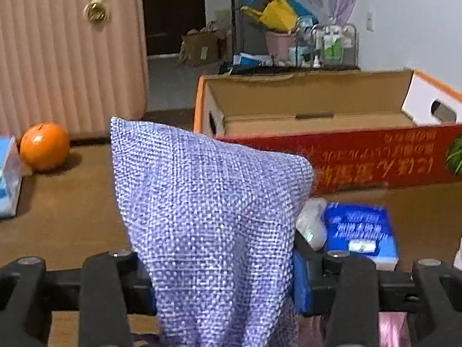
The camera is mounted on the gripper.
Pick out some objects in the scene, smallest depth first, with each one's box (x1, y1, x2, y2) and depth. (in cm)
1. blue tissue pack: [324, 203, 399, 270]; 30.7 cm
2. orange fruit: [20, 123, 70, 172]; 47.0 cm

